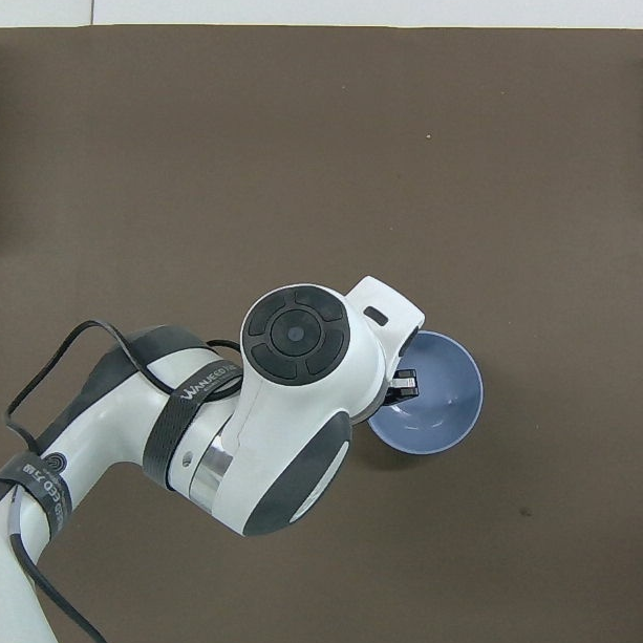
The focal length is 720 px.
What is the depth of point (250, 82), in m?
0.891
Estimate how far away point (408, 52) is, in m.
0.897
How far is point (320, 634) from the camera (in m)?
0.817
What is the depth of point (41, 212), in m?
0.876
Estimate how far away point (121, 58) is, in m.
0.894
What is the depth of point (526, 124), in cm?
88.5
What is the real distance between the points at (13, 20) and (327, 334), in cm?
74.1
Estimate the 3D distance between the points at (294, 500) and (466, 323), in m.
0.425
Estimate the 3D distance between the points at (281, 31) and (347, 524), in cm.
60.4
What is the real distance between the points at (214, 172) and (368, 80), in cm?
22.2
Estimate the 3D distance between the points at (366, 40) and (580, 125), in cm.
28.6
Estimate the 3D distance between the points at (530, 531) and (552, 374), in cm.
18.4
